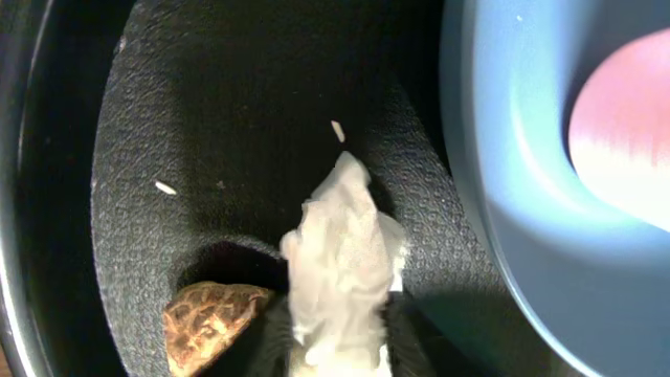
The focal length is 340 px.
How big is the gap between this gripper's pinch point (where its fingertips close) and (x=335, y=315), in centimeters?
1.1

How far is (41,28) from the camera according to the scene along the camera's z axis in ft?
0.256

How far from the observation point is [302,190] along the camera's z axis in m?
0.112

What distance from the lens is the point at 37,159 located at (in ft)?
0.281

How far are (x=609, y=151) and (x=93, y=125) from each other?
153 mm

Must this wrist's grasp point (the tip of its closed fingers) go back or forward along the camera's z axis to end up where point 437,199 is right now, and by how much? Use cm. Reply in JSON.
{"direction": "forward", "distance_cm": 2.6}

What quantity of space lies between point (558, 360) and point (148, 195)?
0.177 metres

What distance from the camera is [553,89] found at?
0.116 meters

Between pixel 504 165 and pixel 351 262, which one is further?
pixel 504 165

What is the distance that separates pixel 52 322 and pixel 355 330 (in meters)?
0.088

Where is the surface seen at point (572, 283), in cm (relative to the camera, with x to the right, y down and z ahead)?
(8.3, 3.3, 11.9)

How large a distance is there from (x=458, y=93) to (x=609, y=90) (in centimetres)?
6.9

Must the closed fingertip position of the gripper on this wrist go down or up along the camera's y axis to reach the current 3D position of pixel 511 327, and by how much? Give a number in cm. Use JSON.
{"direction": "down", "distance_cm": 2.3}

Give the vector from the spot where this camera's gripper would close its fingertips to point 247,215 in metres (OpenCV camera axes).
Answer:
(-0.028, -0.025, 0.016)

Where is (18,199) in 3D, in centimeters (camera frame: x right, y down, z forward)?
(-8.0, 0.3, 8.4)

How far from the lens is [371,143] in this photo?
0.112m

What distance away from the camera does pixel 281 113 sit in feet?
0.347

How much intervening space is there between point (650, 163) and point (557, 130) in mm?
34

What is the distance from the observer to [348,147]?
0.111m

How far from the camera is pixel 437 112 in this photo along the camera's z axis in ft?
0.373

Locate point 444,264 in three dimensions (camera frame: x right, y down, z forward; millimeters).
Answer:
(40, 28, 128)

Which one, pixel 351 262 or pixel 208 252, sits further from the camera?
pixel 208 252

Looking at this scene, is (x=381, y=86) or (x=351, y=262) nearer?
(x=351, y=262)

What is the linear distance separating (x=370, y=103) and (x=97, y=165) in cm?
8.5

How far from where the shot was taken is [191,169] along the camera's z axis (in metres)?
0.105
